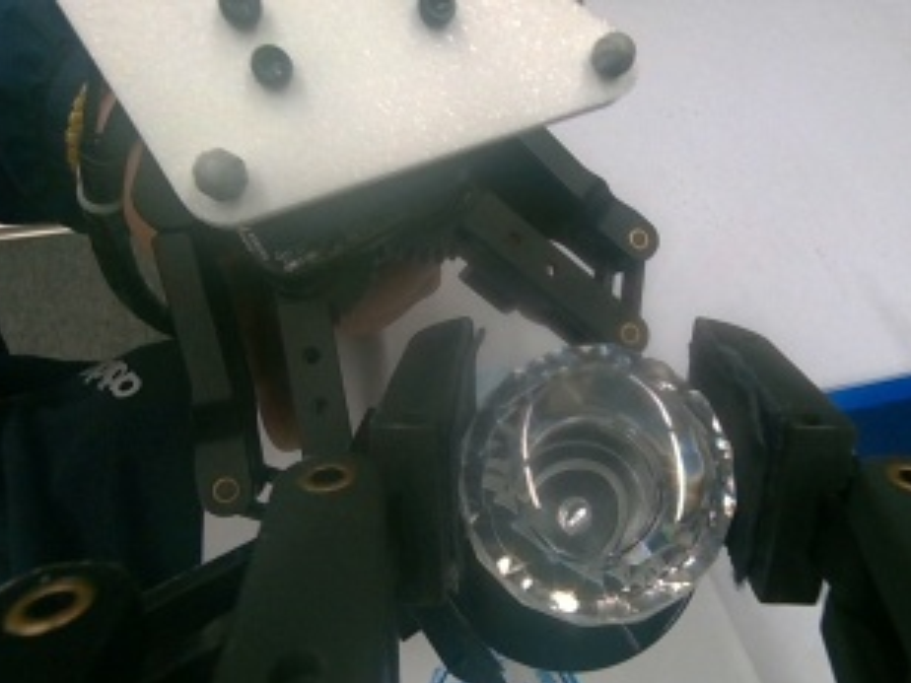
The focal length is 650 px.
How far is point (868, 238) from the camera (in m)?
0.300
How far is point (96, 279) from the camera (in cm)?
108.3
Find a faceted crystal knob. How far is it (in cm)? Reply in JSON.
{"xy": [625, 483], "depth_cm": 8.1}
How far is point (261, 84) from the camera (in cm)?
7.7
